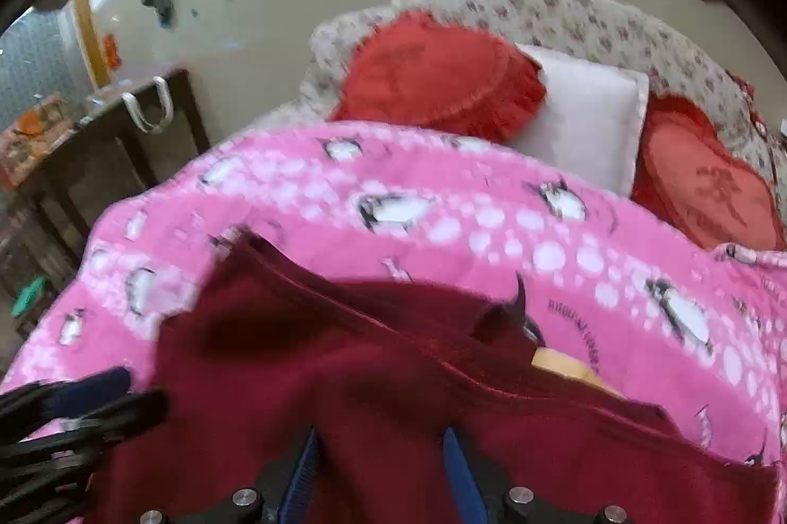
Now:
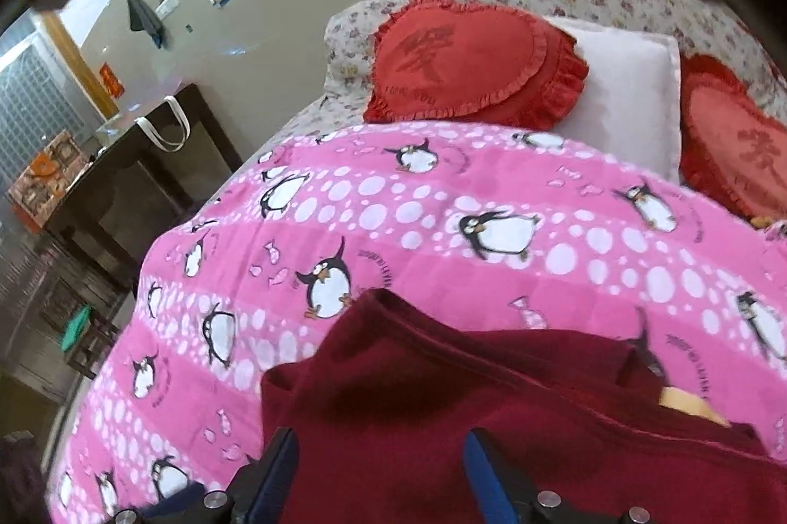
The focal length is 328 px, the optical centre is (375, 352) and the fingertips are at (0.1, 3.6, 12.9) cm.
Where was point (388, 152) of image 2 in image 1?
[317, 141]
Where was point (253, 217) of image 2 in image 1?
[191, 190]
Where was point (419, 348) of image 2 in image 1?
[276, 287]
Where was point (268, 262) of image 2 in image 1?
[191, 227]
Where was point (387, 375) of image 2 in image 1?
[250, 313]
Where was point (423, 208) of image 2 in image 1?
[331, 187]
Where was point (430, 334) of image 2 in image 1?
[289, 275]
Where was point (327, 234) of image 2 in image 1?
[241, 204]
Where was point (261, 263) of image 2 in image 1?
[185, 227]
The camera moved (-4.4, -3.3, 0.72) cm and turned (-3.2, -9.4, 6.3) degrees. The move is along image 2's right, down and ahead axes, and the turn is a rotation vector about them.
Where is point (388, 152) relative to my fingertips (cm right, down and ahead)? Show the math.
Match in image 1: (317, 141)
Lens distortion: too large to triangulate
Depth by eye ≈ 24.3 cm
Right of the camera ≈ 1.1 cm
Down from the camera ≈ -17.1 cm
Offset = (right, down, depth) − fingertips = (1.1, -17.1, 24.3) − (0.1, 3.6, 12.9) = (1.0, -20.7, 11.4) cm
Would the fingertips close on that exact spot? no
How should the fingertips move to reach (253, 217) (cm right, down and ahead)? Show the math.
Match in image 1: (191, 190)
Lens distortion: too large to triangulate
Depth by eye ≈ 26.6 cm
Right of the camera ≈ -11.1 cm
Down from the camera ≈ -12.3 cm
Offset = (right, down, depth) − fingertips = (-11.1, -12.3, 26.6) − (0.1, 3.6, 12.9) = (-11.2, -15.9, 13.7) cm
Would the fingertips close on that exact spot? no
